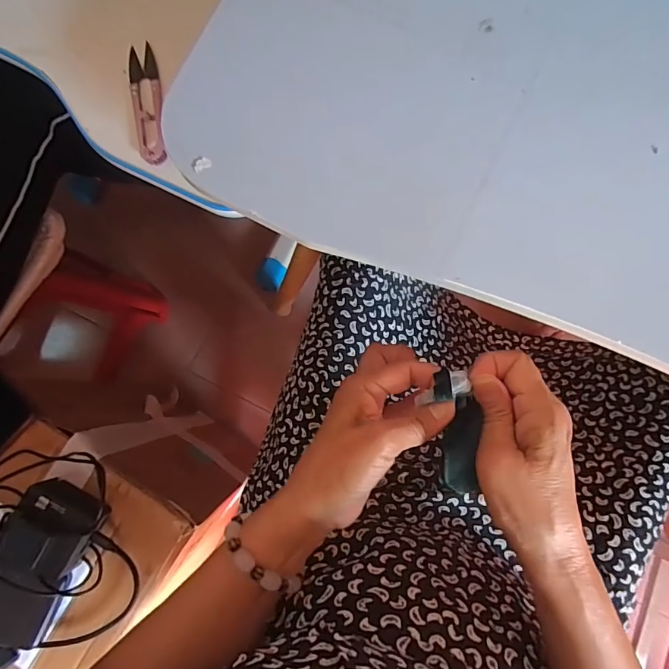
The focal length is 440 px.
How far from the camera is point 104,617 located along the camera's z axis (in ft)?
1.555

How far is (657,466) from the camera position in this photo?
426 millimetres

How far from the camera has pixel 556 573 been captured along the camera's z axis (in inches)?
9.84

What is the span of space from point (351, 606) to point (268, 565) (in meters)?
0.068

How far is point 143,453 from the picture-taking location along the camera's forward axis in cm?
57.1

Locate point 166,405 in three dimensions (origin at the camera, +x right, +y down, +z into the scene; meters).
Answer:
(-0.304, 0.128, 0.801)

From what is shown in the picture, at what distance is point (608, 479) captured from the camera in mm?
432

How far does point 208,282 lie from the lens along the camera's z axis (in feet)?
3.034

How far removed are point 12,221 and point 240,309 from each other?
0.488 metres

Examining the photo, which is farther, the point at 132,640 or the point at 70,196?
the point at 70,196

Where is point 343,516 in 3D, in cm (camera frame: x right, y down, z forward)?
(0.5, 11.3, 27.3)

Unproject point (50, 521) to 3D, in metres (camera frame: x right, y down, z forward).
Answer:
(-0.286, 0.189, 0.446)

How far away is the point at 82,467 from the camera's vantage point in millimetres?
503

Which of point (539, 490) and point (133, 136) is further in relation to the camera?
point (133, 136)

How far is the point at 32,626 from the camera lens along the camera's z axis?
44.6cm

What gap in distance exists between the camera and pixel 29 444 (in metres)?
0.501

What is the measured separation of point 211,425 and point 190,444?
143mm

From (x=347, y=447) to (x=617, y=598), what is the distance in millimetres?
322

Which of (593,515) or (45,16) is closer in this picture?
(45,16)

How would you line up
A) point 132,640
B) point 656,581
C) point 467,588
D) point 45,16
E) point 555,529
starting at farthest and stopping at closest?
point 656,581 > point 45,16 > point 467,588 > point 132,640 > point 555,529

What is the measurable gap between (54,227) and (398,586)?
57.4 cm

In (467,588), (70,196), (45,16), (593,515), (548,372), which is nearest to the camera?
(467,588)

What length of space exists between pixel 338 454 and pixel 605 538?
30.7 centimetres
